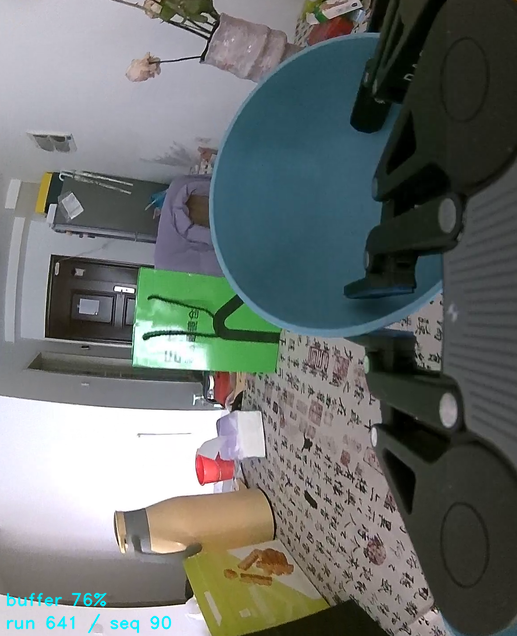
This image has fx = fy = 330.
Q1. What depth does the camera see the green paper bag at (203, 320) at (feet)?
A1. 2.0

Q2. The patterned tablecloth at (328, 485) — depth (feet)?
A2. 1.5

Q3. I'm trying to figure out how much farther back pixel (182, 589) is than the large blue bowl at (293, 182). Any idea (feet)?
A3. 9.4

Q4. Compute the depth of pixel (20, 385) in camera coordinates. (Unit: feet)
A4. 8.3

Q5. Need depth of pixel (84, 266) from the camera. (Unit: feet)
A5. 14.3

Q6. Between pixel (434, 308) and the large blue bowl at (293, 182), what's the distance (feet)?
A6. 0.7

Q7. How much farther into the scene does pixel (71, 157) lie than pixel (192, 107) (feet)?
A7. 2.4

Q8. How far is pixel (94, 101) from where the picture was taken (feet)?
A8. 4.4

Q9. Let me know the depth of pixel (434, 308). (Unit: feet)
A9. 1.1

